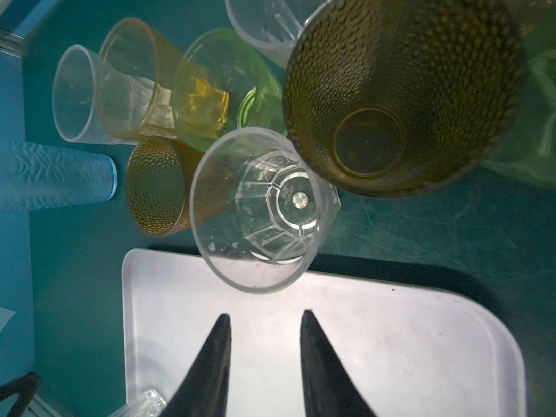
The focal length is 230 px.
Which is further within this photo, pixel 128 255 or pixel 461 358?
pixel 128 255

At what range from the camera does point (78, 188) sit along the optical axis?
278 mm

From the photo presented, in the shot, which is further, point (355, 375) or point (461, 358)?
point (355, 375)

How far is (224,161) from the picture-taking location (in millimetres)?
145

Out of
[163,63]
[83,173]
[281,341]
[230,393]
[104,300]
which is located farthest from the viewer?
[104,300]

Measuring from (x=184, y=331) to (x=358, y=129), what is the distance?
0.27m

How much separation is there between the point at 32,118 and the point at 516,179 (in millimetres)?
743

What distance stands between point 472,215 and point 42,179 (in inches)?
15.51

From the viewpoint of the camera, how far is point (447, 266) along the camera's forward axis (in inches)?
6.52

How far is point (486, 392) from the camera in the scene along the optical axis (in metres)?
0.16

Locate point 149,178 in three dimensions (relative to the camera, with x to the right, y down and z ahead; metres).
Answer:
(-0.106, -0.024, 0.182)

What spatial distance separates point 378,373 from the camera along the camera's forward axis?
7.40 inches

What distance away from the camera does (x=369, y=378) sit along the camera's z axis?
191mm

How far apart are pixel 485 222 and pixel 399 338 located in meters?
0.09

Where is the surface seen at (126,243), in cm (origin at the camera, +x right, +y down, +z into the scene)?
(-21.6, 4.5, 31.9)

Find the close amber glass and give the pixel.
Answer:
(401, 97)

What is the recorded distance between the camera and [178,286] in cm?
27.4

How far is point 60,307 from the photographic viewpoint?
42.3 cm
